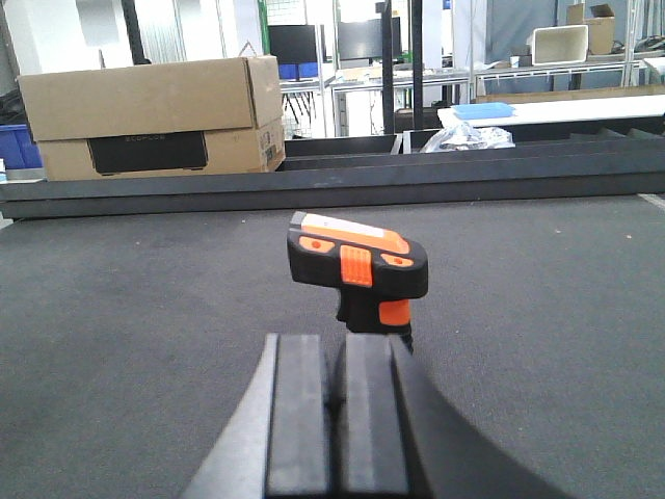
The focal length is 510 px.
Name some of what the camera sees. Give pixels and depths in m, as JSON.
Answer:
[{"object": "upright black-and-orange scanner gun", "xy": [355, 272], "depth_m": 0.348}]

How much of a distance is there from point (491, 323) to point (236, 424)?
1.696ft

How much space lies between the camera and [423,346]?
53.2 cm

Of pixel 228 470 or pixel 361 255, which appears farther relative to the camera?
pixel 361 255

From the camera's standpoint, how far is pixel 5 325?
65.6cm

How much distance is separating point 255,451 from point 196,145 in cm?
103.4

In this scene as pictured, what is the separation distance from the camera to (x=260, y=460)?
0.259 feet

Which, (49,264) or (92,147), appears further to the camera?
(92,147)

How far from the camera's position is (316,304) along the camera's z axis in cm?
64.0

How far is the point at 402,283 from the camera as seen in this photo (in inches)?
13.73

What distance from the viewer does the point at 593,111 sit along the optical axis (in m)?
2.12

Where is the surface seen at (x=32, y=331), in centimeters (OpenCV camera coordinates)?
(-37.2, 11.9, 63.8)

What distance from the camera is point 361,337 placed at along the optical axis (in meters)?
0.11

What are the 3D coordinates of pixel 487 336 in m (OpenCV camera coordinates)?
(0.161, 0.107, 0.540)

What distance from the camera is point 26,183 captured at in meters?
1.09

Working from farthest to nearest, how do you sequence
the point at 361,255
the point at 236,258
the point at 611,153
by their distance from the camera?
the point at 611,153
the point at 236,258
the point at 361,255

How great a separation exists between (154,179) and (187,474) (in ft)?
2.49

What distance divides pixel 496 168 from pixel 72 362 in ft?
2.46
